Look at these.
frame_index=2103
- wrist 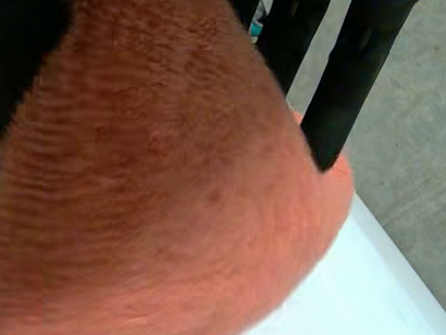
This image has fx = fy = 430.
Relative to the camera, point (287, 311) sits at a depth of 21.6 centimetres.
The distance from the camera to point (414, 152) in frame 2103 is 63.8 centimetres.
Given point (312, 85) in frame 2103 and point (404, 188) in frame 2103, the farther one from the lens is point (312, 85) in frame 2103.
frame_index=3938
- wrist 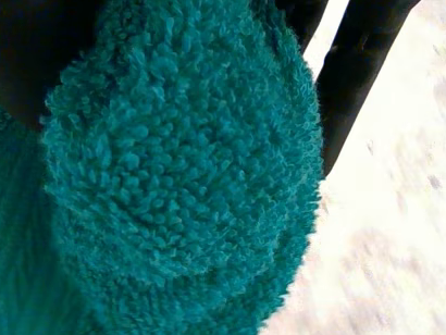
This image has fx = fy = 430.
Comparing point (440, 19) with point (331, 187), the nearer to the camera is point (331, 187).
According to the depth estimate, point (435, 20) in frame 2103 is 65.6 centimetres from the camera.
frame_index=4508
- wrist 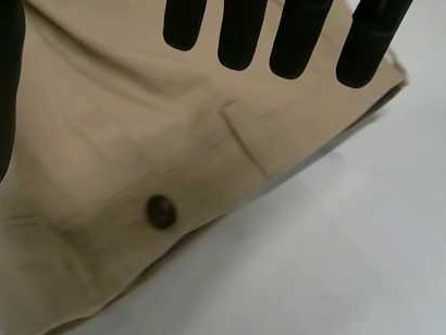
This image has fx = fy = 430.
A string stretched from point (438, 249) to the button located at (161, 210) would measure 21.4 centimetres.
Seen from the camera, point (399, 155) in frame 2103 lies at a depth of 64.9 centimetres.
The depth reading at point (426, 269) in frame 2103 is 60.4 centimetres.
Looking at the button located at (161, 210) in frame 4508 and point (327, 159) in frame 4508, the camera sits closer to the button located at (161, 210) in frame 4508.
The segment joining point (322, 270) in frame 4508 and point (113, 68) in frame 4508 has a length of 19.5 centimetres.
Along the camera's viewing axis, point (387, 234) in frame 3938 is 59.7 centimetres out.
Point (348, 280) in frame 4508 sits 28.3 centimetres from the camera.
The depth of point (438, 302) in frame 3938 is 56.5 centimetres.
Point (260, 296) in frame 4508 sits 25.0 centimetres from the camera.
